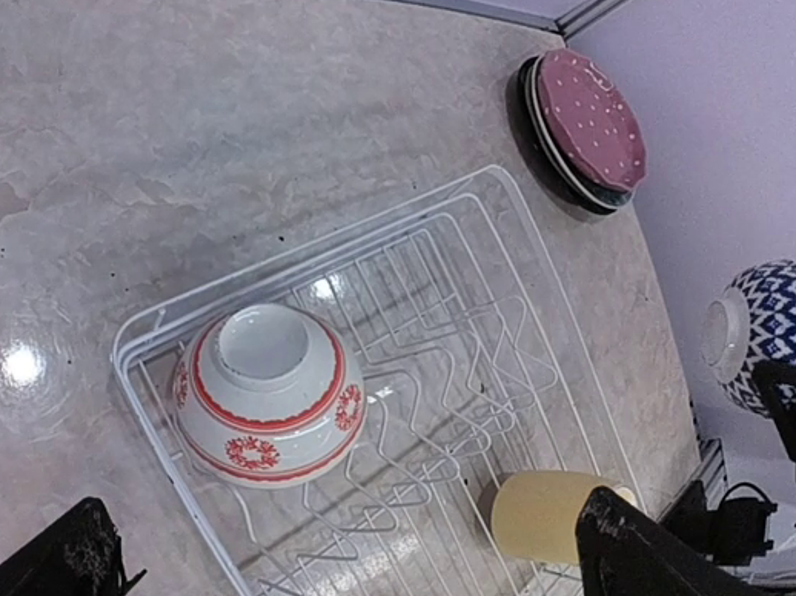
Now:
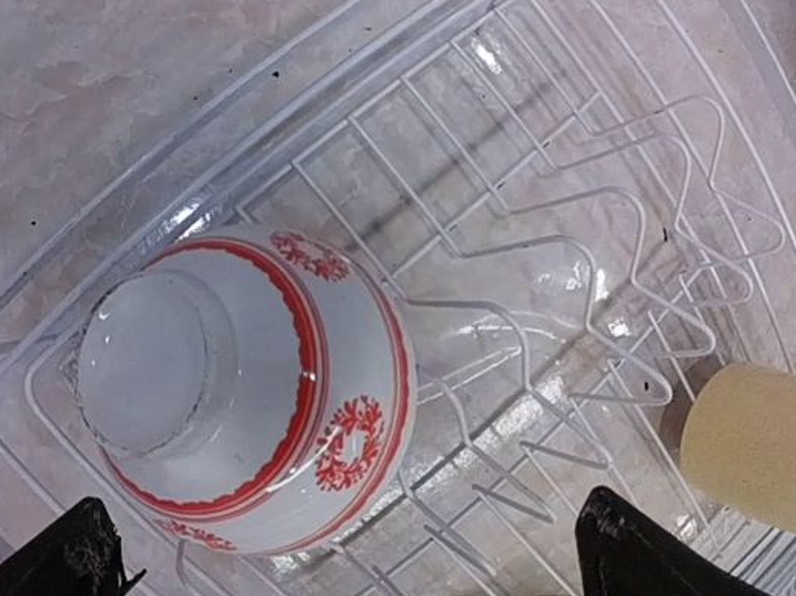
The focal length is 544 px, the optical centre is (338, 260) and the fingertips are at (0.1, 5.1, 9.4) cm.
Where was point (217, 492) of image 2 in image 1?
[288, 413]
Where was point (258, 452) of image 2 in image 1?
[314, 394]
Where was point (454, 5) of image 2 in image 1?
[387, 227]
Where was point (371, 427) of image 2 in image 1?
[357, 402]
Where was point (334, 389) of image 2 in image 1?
[347, 376]
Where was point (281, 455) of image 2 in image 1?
[324, 399]
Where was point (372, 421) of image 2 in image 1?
[358, 399]
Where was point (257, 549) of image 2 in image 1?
[289, 463]
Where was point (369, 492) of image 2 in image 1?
[348, 442]
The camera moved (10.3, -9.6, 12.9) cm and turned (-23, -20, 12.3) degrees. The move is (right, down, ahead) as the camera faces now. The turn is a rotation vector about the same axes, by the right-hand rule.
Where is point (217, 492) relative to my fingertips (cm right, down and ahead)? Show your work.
Same point in image 1: (288, 413)
Lens distortion: large, but it has little effect on this depth
Corrected for the turn = (288, 413) rotated by (23, 20, -12.3) degrees = (491, 177)
Parallax in y = 177 - 492 = -315 px
Pixels from centre = 177 - 260 = -83 px
Depth = (focal length × move down - pixels from centre × move ahead) / parallax = (544 × (-9.6) - (-83) × 12.9) / (-315) = (-5222.4 - (-1070.7)) / (-315) = -4151.7 / (-315) = 13.2 cm
Right of the camera ≈ -3.2 cm
Down from the camera ≈ 6.1 cm
Offset = (right, down, depth) - fingertips = (-3.2, 6.1, 13.2) - (0.1, 5.1, 9.4) = (-3.3, 1.0, 3.8) cm
Between the fingers? no
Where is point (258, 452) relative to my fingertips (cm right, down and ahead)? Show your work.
Same point in image 1: (314, 394)
Lens distortion: small
Corrected for the turn = (314, 394) rotated by (23, 20, -12.3) degrees = (516, 153)
Parallax in y = 153 - 452 = -299 px
Pixels from centre = 153 - 260 = -107 px
Depth = (focal length × move down - pixels from centre × move ahead) / parallax = (544 × (-9.6) - (-107) × 12.9) / (-299) = (-5222.4 - (-1380.3)) / (-299) = -3842.1 / (-299) = 12.8 cm
Right of the camera ≈ -2.0 cm
Down from the camera ≈ 4.7 cm
Offset = (right, down, depth) - fingertips = (-2.0, 4.7, 12.8) - (0.1, 5.1, 9.4) = (-2.1, -0.4, 3.4) cm
Between the fingers? no
